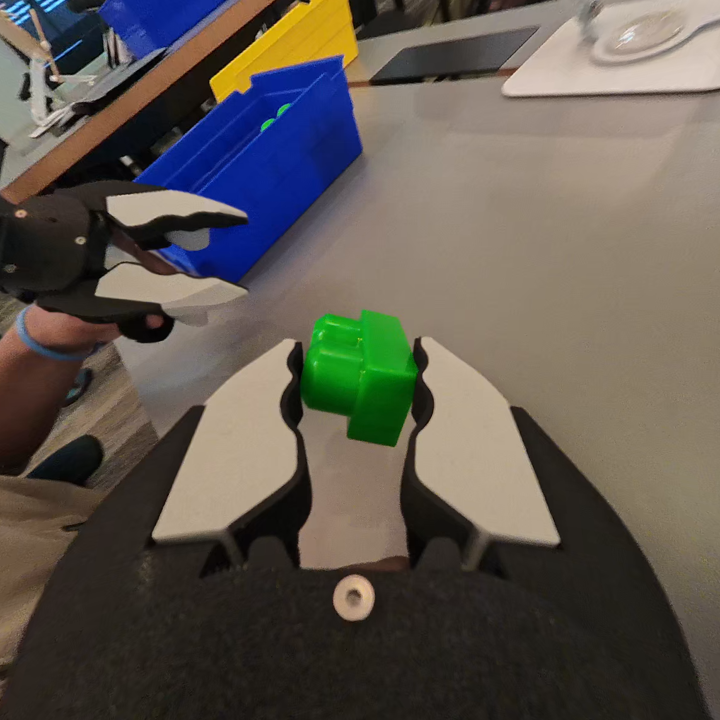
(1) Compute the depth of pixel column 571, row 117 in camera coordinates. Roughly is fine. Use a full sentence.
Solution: Seen from the camera, pixel column 571, row 117 lies at a depth of 34 cm.
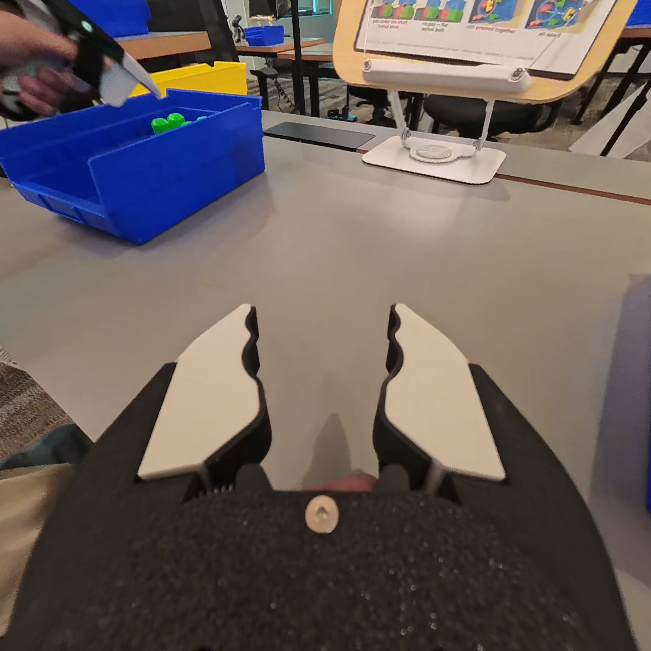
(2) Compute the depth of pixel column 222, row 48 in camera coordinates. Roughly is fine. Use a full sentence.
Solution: Seen from the camera, pixel column 222, row 48 lies at a depth of 146 cm.
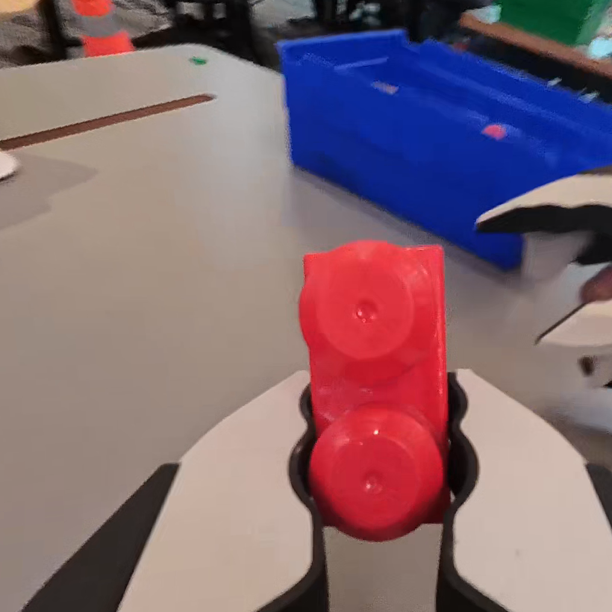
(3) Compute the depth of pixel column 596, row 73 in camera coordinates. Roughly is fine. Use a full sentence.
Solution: Seen from the camera, pixel column 596, row 73 lies at a depth of 153 cm.
